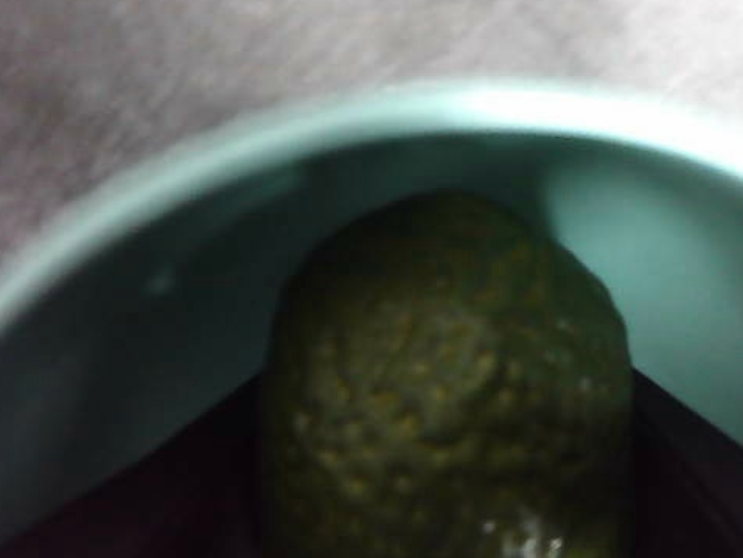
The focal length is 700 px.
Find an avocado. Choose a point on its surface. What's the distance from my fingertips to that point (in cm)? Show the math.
Where the fingertips would meet: at (453, 370), depth ≈ 12.3 cm
Avocado: at (451, 389), depth ≈ 7.3 cm
Forward = object depth − fingertip depth = 7.3 − 12.3 = -5.0 cm
Right of the fingertips ≈ -0.1 cm
Down from the fingertips ≈ -1.0 cm
Total distance = √(forward² + right² + down²) = √((-5.0)² + (-0.1)² + (-1.0)²) = 5.1 cm
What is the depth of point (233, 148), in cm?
10.9
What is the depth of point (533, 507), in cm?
7.3
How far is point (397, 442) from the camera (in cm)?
7.1
